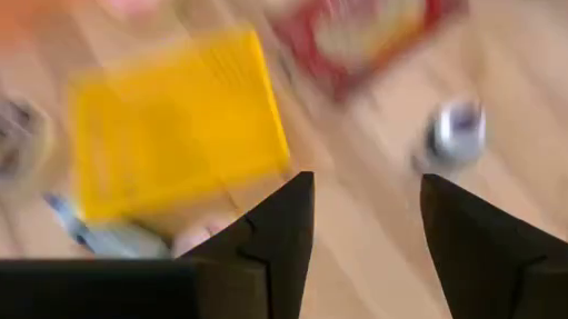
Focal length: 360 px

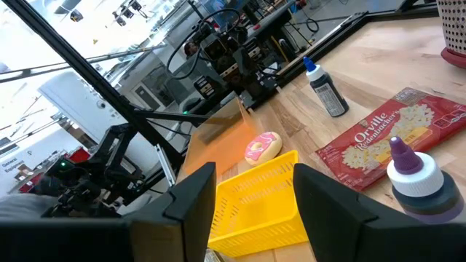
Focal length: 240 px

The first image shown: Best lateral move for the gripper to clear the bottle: right.
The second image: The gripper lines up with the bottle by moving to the right.
